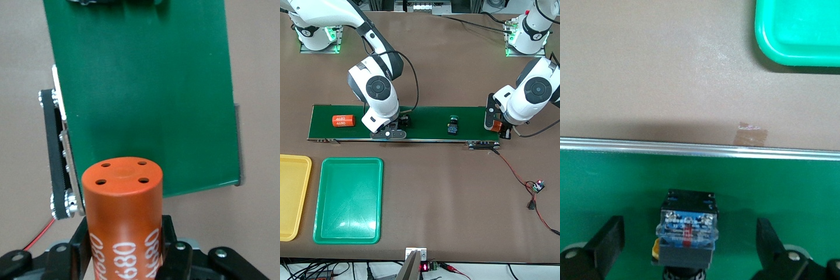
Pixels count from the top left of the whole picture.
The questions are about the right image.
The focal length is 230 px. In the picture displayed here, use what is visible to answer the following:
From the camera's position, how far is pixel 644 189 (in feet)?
0.509

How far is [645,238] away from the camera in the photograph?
162mm

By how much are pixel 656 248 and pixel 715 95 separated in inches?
5.48

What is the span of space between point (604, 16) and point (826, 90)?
21.5cm

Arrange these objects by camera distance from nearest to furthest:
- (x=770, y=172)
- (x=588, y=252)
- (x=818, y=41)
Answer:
(x=588, y=252)
(x=770, y=172)
(x=818, y=41)

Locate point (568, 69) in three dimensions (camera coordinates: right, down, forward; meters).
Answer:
(-0.123, -0.066, 0.214)

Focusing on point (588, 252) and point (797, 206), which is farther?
point (797, 206)

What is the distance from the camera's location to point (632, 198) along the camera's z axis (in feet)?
0.513

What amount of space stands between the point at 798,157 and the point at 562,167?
159 millimetres

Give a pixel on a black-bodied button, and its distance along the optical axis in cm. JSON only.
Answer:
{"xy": [688, 230], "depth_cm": 12.7}

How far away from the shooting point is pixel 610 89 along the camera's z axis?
0.709ft

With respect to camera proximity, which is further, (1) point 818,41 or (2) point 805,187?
(1) point 818,41

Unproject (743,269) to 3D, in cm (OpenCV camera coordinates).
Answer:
(3.3, 9.6, 16.4)

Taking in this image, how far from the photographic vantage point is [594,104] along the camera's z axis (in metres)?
0.219

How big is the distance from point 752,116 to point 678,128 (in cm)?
7.2

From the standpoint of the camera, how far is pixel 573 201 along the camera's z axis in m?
0.158

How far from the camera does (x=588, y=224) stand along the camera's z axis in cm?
16.1

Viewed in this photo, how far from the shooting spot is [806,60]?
0.180 meters
